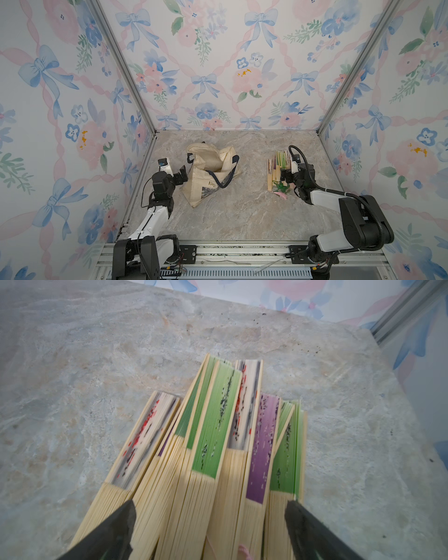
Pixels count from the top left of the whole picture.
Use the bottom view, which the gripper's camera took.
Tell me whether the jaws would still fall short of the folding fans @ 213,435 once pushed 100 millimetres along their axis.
No.
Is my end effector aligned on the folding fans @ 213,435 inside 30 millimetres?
Yes.
